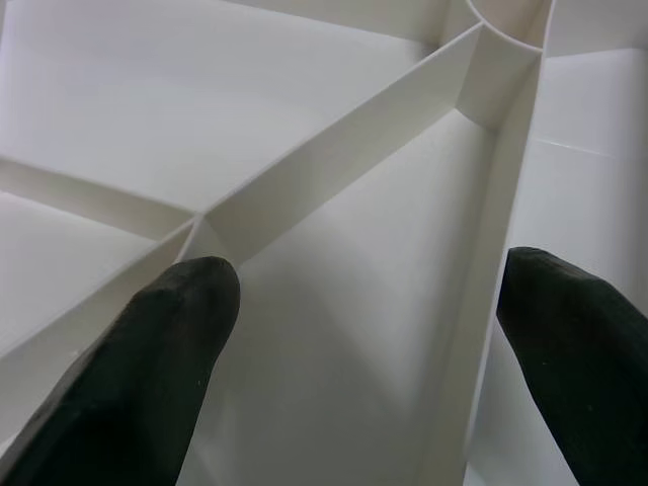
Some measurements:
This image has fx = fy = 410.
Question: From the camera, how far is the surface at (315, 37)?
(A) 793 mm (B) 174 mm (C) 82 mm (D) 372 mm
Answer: B

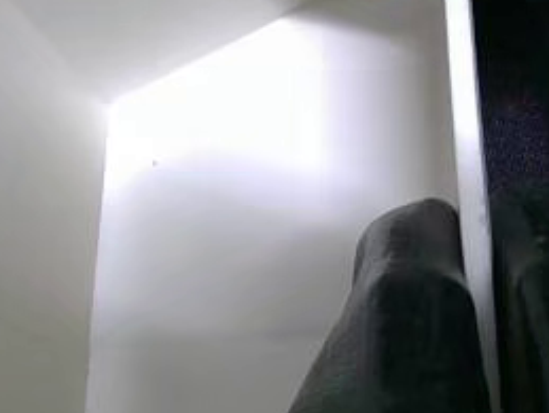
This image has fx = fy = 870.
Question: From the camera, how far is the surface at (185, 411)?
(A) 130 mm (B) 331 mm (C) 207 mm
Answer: A

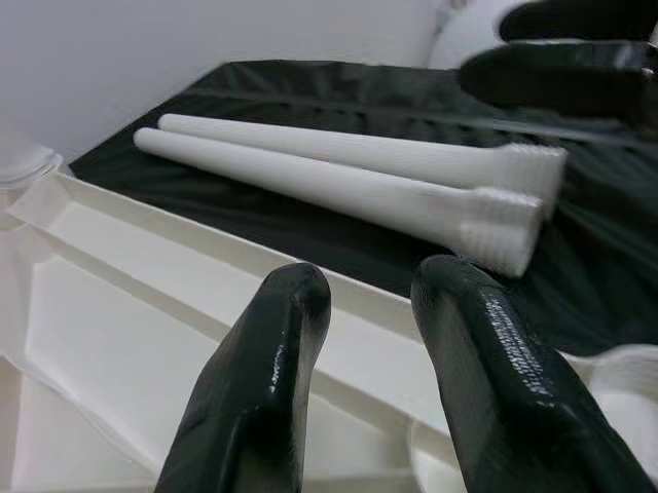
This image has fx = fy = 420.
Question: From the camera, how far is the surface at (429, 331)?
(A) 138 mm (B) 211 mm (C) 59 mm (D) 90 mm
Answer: D

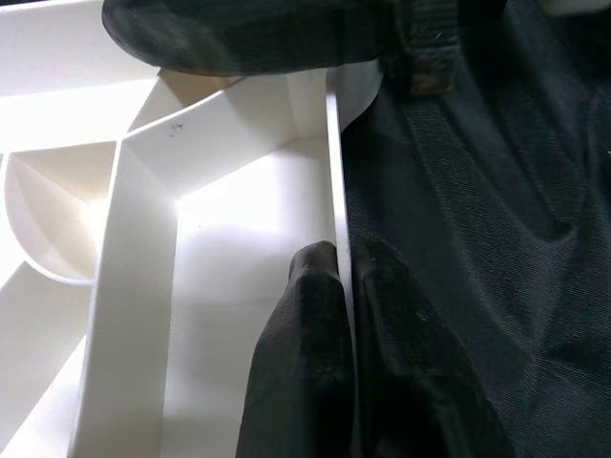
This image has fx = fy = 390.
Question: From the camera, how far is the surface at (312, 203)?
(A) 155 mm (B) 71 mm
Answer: A

